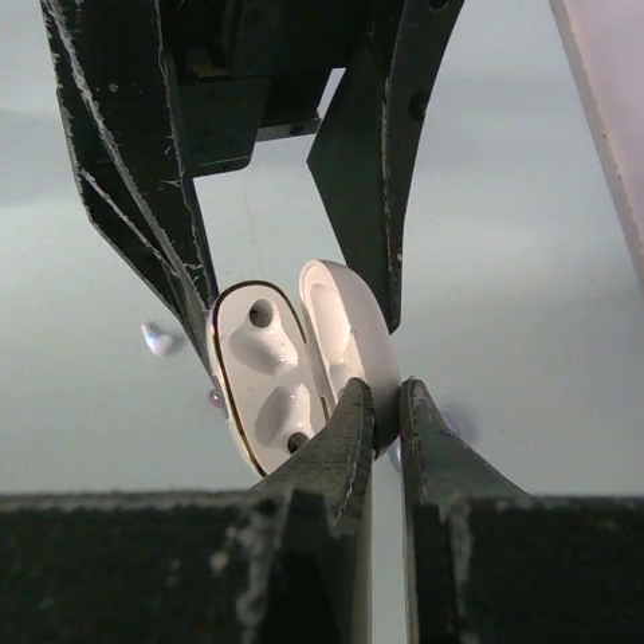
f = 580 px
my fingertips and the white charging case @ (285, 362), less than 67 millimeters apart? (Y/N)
Y

